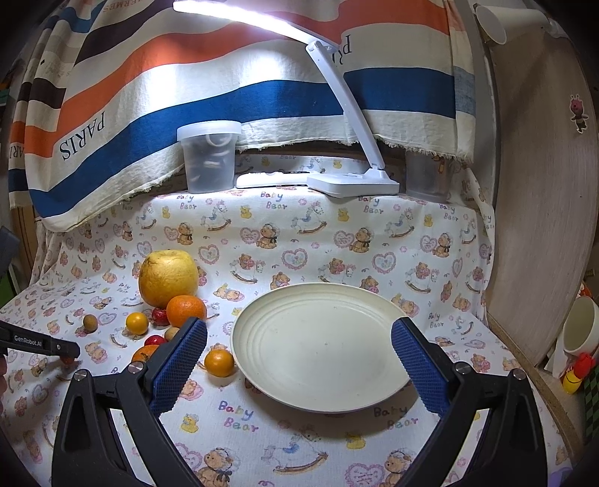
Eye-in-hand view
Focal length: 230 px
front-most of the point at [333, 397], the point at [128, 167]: point at [333, 397]
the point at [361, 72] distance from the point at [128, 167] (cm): 36
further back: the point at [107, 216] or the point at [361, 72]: point at [107, 216]
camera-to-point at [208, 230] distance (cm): 32
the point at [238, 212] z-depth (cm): 31
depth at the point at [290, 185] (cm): 35
